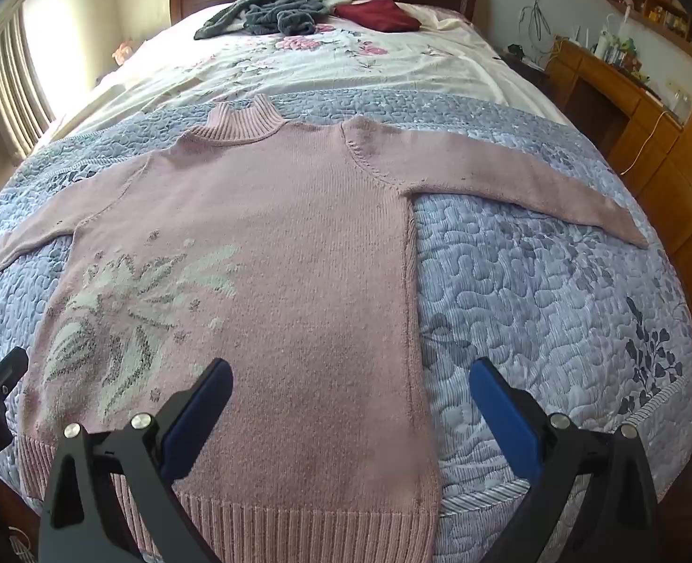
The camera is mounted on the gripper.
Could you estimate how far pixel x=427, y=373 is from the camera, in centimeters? 21.3 centimeters
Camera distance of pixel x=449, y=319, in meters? 0.232 meters
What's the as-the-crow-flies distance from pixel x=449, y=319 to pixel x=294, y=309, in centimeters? 13.1 centimeters
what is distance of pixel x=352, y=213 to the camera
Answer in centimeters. 29.8 centimeters
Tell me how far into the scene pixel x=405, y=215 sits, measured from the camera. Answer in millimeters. 276 millimeters
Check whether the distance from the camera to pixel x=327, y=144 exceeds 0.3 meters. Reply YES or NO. YES
